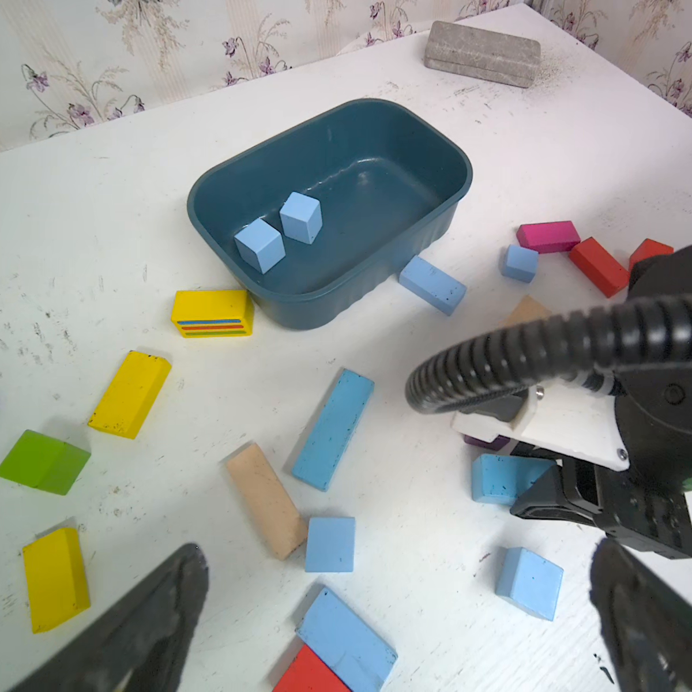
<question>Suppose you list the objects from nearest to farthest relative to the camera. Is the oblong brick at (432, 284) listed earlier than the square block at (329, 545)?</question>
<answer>No.</answer>
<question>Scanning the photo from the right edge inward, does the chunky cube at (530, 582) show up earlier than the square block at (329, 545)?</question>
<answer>Yes.</answer>
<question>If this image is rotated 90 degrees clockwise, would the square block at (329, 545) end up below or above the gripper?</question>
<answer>Above.</answer>
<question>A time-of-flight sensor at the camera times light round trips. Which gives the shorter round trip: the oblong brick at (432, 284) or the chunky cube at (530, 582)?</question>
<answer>The chunky cube.</answer>
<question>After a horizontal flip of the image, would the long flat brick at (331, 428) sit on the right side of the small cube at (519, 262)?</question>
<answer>Yes.</answer>
